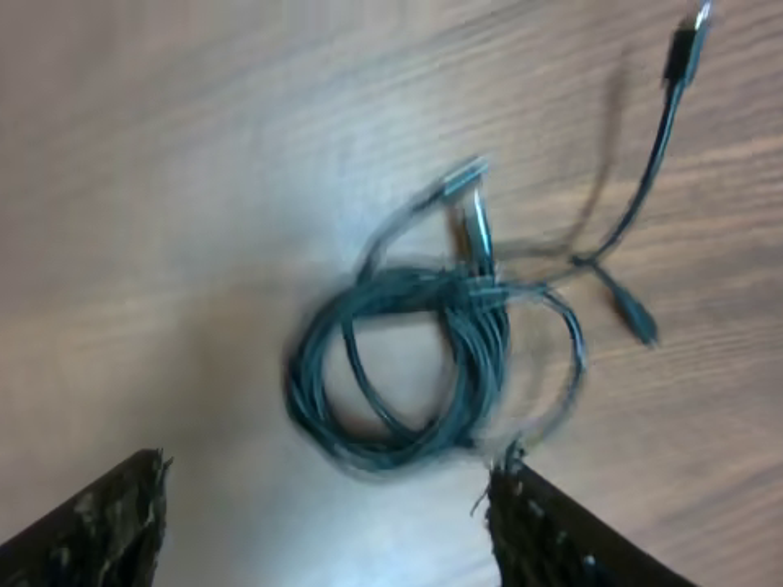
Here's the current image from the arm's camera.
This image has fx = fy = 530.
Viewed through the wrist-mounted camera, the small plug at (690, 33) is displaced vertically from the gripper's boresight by 7.4 cm up.
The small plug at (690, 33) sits 26.7 cm from the camera.
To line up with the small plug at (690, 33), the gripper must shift right.
